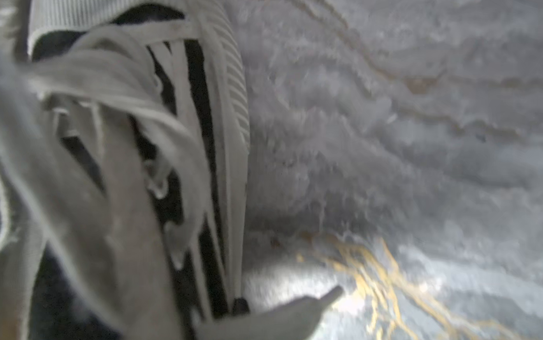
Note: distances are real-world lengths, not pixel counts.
<question>Please determine how far apart the spot at pixel (401, 49) and the spot at pixel (398, 10) are.</question>
<answer>15 mm</answer>
<question>The spot at pixel (447, 74) is how far from the camera?
A. 68 mm
B. 120 mm</question>
<answer>B. 120 mm</answer>
<question>Work out how far the spot at pixel (166, 57) is from the camera's viewpoint.
A. 96 mm
B. 52 mm
C. 28 mm
D. 15 mm</question>
<answer>A. 96 mm</answer>
<question>The spot at pixel (166, 57) is how far from the spot at pixel (520, 130)?
A. 69 mm
B. 140 mm
C. 98 mm
D. 200 mm</question>
<answer>B. 140 mm</answer>
<question>Work out how far the spot at pixel (447, 74) is from the spot at pixel (383, 315).
A. 101 mm
B. 44 mm
C. 153 mm
D. 66 mm</question>
<answer>A. 101 mm</answer>
<question>Guess how far the spot at pixel (398, 10) is from the lens.
A. 120 mm
B. 680 mm
C. 382 mm
D. 214 mm</question>
<answer>A. 120 mm</answer>
<question>Taking 70 mm as the threshold, is the spot at pixel (520, 130) beyond it from the camera?
A. Yes
B. No</question>
<answer>A. Yes</answer>
<question>What's the range from the camera to the spot at pixel (383, 315)?
A. 23 mm
B. 73 mm
C. 130 mm
D. 41 mm</question>
<answer>C. 130 mm</answer>
